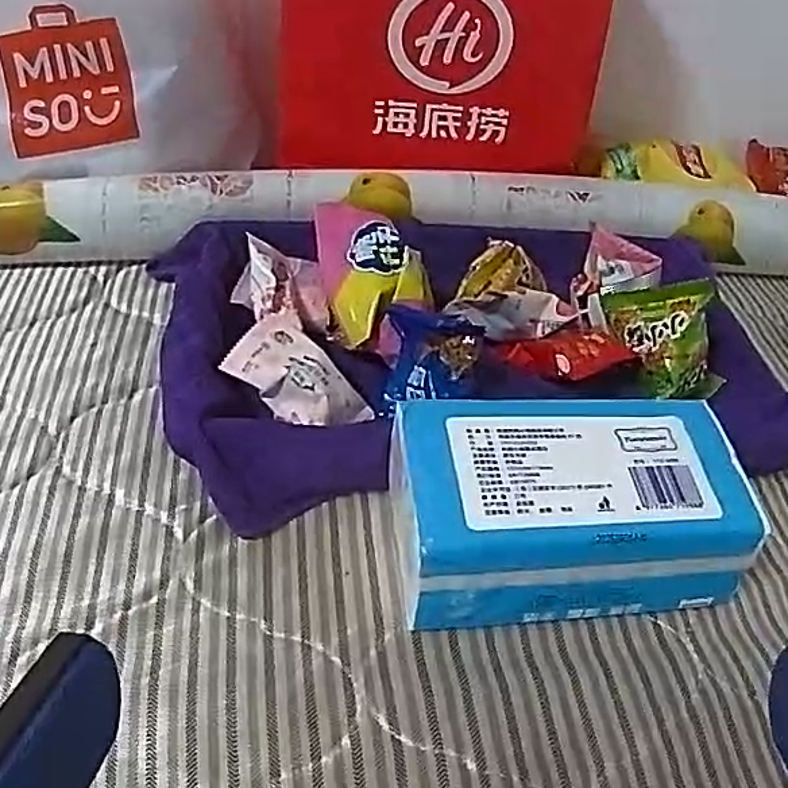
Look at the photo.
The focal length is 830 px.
Hit the purple cloth at (267, 470) from its left side, as seen in the image: would it move toward the picture's middle? yes
If the blue tissue pack were pushed directly toward the centre of the photo, which way would it move in the image, right or left? left
Is the purple cloth at (267, 470) less or more of a hazard to an arm working on the right side of the view than to one on the left? less
